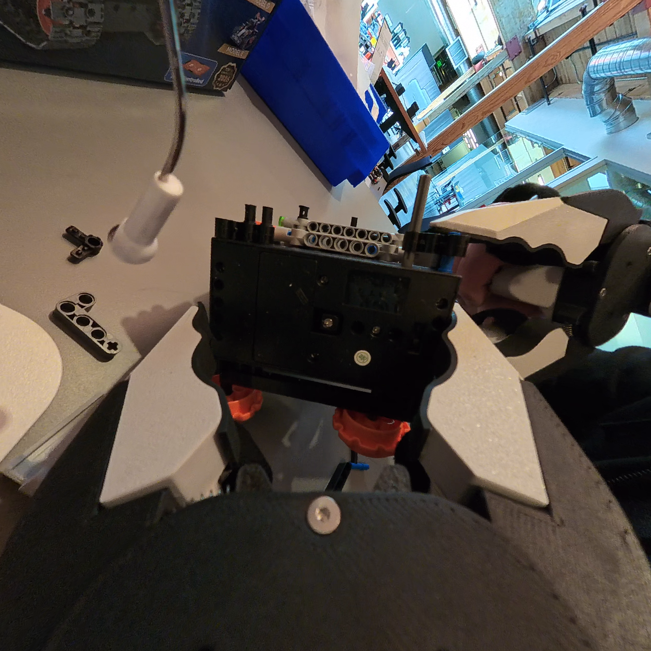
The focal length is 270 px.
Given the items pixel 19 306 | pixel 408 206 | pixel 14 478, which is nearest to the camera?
pixel 14 478

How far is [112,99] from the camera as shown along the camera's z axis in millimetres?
190

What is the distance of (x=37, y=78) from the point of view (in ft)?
0.517

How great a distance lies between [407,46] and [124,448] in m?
6.836

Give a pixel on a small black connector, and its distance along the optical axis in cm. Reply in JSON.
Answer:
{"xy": [82, 243], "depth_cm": 13.9}

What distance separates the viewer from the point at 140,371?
0.086 meters

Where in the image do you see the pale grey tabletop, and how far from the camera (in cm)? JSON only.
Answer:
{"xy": [105, 141], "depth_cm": 17.5}

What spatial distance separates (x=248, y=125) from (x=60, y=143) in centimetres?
21.8

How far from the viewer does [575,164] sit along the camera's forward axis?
3866 millimetres

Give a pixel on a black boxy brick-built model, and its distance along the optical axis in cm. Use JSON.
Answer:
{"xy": [327, 317], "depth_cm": 11.5}

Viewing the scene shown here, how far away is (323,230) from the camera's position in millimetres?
130

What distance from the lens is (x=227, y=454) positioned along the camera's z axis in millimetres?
73

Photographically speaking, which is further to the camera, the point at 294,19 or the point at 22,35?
the point at 294,19

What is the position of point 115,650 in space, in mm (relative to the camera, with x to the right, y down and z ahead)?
(-28, 43, 36)

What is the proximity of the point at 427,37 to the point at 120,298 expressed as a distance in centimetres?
698.2

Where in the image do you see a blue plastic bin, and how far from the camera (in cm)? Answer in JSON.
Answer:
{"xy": [310, 95], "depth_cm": 35.4}

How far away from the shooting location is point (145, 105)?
0.212m

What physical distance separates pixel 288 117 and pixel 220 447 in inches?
17.57

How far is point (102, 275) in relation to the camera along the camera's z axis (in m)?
0.144

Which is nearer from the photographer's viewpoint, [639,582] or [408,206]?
[639,582]

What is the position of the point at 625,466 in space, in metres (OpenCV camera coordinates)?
(0.279, 0.131, 0.254)
